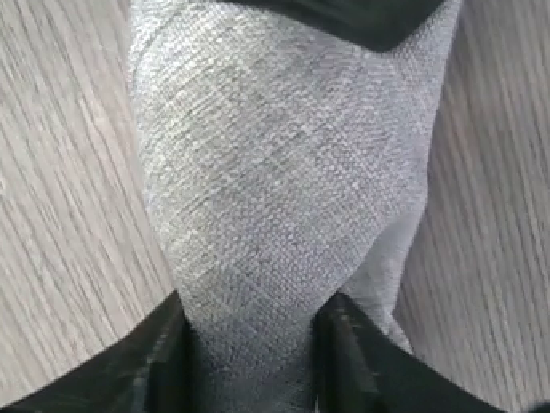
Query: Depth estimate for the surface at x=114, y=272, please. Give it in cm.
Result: Around 15.7 centimeters.
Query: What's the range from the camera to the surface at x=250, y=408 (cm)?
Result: 13.0 centimeters or so.
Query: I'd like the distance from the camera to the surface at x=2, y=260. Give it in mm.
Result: 158 millimeters from the camera.
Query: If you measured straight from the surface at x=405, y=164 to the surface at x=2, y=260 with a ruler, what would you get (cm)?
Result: Approximately 10.3 centimeters.
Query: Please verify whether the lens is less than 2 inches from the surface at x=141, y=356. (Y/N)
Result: N
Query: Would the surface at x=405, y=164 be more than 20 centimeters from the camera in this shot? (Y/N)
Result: N
